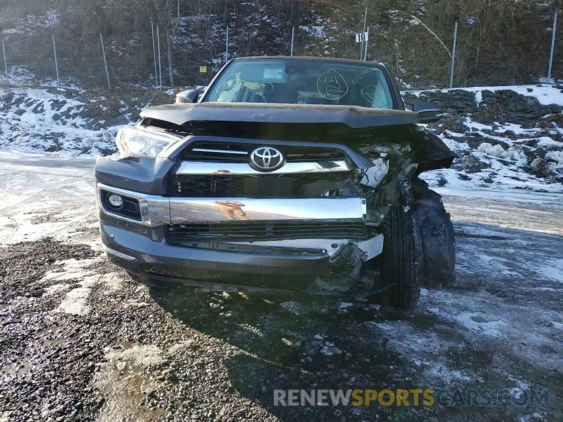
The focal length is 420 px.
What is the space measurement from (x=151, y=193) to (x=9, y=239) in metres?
2.59

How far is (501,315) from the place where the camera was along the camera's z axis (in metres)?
2.65

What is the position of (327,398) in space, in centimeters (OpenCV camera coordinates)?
(20, 81, 182)

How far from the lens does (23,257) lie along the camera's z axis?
136 inches

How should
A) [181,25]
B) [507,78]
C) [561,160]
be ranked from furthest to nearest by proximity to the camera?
[181,25]
[507,78]
[561,160]

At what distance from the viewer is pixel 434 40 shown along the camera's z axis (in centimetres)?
1686

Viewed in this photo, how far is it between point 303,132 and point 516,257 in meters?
2.73

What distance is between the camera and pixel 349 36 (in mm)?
19031

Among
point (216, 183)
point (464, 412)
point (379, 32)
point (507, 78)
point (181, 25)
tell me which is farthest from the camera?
point (181, 25)

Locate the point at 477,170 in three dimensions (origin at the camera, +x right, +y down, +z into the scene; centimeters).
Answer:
(414, -85, 884)

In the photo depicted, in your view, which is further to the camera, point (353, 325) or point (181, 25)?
point (181, 25)

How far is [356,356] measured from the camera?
2.13m

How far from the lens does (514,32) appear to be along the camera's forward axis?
1573cm

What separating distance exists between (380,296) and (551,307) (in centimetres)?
121

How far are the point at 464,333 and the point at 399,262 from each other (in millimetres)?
554

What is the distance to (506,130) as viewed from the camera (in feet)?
35.7

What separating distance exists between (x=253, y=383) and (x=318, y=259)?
65 centimetres

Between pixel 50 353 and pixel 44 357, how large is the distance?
0.12ft

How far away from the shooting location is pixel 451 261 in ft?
9.39

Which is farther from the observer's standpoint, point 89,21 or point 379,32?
point 89,21

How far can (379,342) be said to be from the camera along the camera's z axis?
89.4 inches

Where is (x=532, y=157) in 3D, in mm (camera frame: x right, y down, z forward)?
(5650, -1203, 9438)

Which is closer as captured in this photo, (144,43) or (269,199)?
(269,199)
